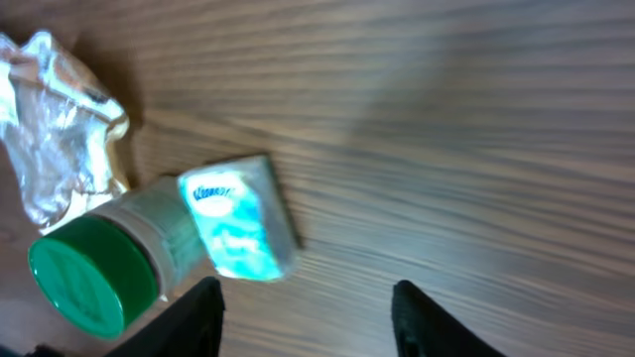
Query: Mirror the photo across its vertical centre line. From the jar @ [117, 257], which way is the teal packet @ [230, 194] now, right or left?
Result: Left
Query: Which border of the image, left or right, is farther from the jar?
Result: Right
